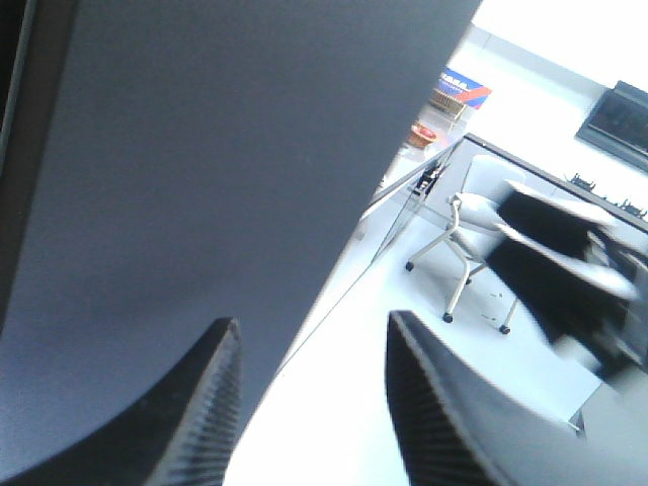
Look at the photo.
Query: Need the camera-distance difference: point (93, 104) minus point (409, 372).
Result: roughly 0.071 meters
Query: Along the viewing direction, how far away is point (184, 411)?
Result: roughly 0.076 meters
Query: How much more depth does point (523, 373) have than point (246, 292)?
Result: roughly 2.007 meters
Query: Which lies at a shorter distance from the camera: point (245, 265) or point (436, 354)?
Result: point (436, 354)
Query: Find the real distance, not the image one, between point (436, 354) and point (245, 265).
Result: roughly 0.393 meters
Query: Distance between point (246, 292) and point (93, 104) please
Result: roughly 0.363 meters
